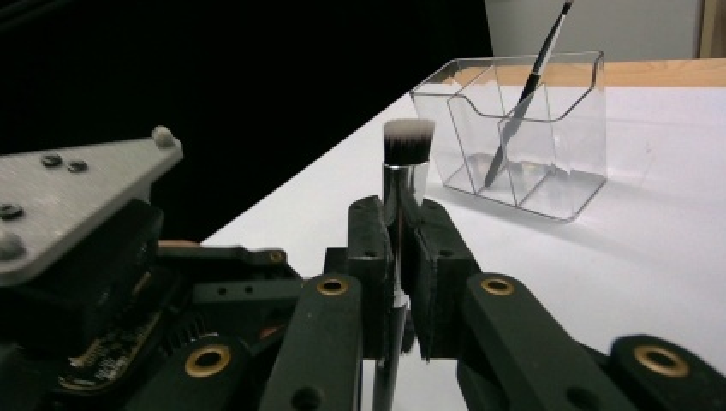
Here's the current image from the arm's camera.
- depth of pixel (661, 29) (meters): 1.17
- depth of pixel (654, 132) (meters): 0.31
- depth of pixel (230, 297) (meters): 0.14
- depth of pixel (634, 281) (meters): 0.22
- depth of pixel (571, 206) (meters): 0.27
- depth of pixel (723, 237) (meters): 0.22
